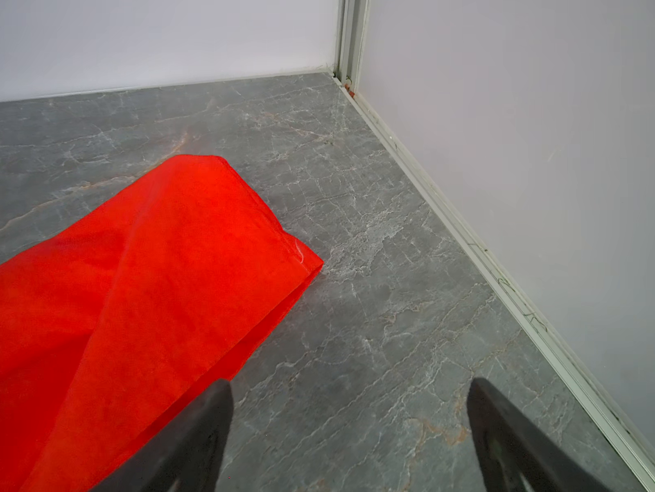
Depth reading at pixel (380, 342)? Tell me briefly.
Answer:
Roughly 20.9 cm from the viewpoint.
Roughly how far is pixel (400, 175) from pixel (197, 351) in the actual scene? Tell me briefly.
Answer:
25.4 cm
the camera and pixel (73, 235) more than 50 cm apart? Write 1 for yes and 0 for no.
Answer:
0
